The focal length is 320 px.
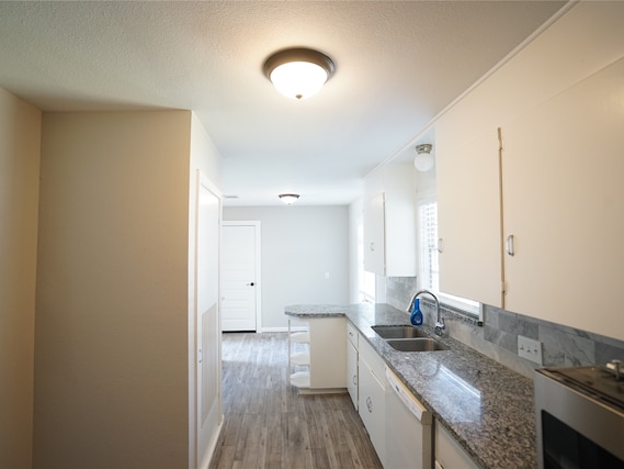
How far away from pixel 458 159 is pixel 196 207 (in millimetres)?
1564

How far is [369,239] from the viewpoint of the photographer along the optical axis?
3711 millimetres

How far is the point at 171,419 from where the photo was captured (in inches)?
72.2

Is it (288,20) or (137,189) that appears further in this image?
(137,189)

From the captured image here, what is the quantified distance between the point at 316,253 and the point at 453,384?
188 inches

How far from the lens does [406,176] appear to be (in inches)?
123

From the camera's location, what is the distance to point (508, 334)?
6.10 feet

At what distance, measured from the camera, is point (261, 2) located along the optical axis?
106 cm

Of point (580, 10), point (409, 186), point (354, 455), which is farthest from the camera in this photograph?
point (409, 186)

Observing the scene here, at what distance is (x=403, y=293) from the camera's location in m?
3.54

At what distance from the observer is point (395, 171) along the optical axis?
3.11 m

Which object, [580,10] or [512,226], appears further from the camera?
[512,226]

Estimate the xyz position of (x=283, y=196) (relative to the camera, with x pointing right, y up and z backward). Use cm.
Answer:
(-43, 57, -471)

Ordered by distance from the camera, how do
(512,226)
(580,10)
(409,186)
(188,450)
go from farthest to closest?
(409,186) → (188,450) → (512,226) → (580,10)

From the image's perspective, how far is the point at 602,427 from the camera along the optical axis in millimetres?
709

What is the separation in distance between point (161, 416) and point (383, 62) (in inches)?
87.3

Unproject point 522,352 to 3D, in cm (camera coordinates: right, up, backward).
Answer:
(110, -61, -173)

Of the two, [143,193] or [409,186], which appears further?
[409,186]

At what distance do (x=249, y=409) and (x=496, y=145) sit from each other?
3121 millimetres

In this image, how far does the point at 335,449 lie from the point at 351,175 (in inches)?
105

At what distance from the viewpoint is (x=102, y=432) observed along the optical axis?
1.81 meters

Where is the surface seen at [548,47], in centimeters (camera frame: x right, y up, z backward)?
(85, 67, -119)

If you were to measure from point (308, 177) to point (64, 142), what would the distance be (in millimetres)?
2374
